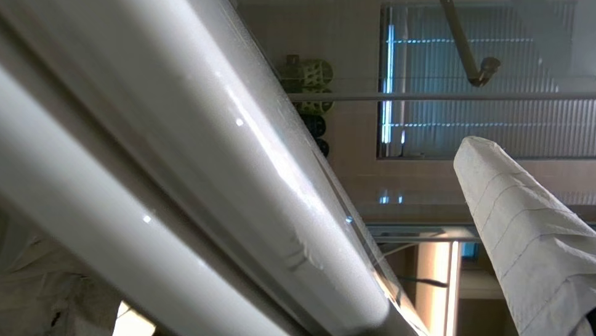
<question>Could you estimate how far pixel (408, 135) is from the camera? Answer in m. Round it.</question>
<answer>Depth: 1.6 m.</answer>
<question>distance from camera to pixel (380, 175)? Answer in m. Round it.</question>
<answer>Around 1.7 m.</answer>
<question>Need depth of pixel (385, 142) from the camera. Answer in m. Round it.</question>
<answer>Looks like 1.7 m.</answer>
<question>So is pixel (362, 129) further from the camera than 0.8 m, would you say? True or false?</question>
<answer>True</answer>
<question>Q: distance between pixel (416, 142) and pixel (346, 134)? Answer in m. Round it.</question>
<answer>It comes to 0.3 m.</answer>
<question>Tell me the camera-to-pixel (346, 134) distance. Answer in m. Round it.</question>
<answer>1.7 m or so.</answer>
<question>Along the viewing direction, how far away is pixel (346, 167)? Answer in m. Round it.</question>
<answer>1.7 m, roughly.</answer>
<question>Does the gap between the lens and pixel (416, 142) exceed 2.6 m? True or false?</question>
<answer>False</answer>
